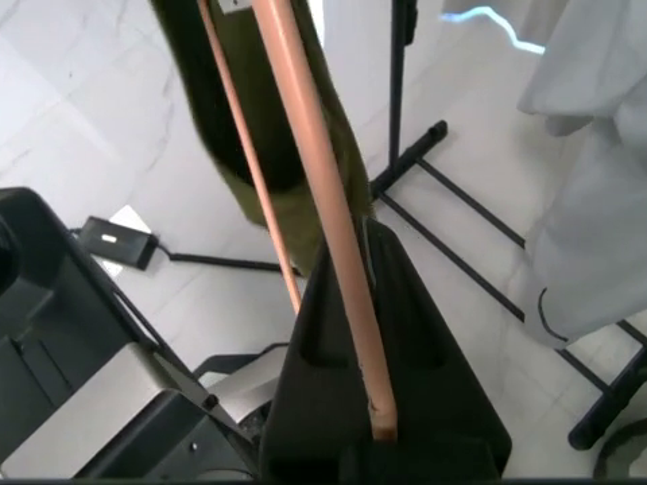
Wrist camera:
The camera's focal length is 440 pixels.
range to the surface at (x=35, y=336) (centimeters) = 37
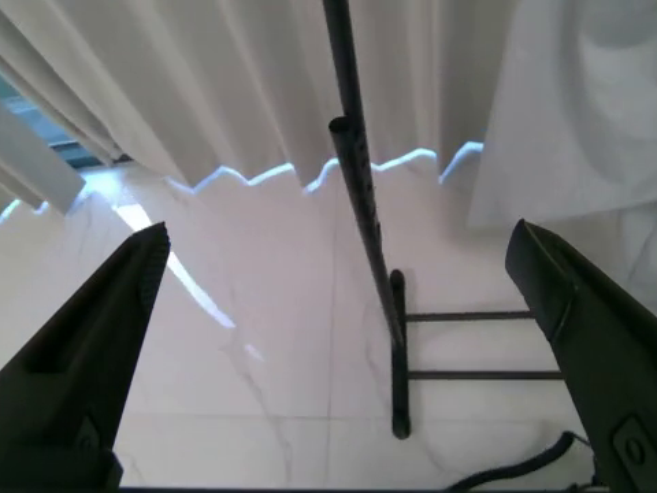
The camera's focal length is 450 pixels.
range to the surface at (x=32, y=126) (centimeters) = 141
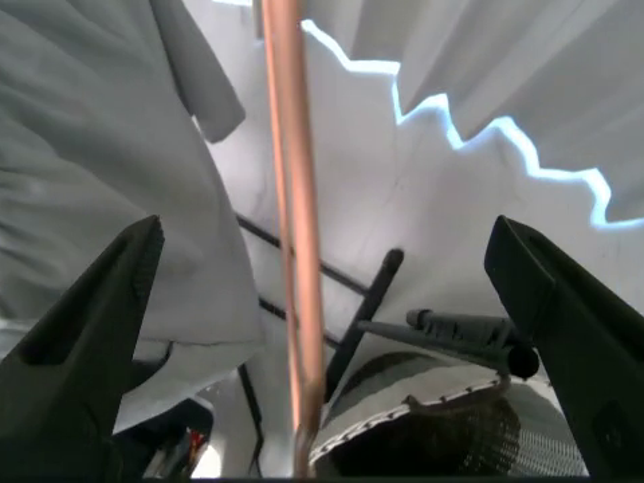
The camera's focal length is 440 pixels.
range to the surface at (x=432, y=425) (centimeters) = 104
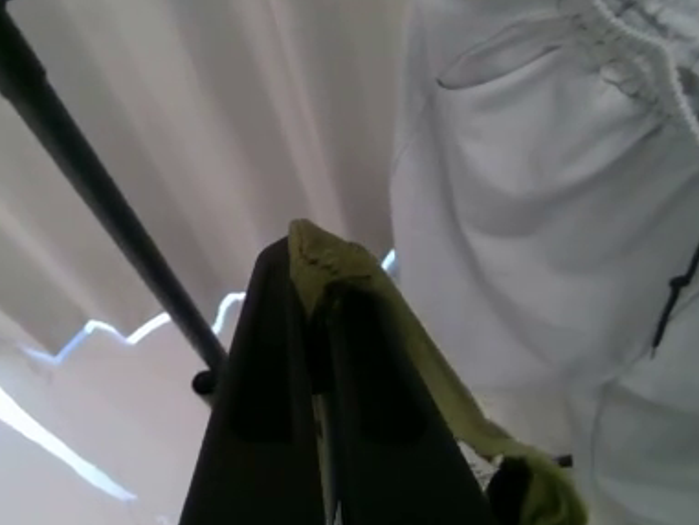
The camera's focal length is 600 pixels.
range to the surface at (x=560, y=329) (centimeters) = 63
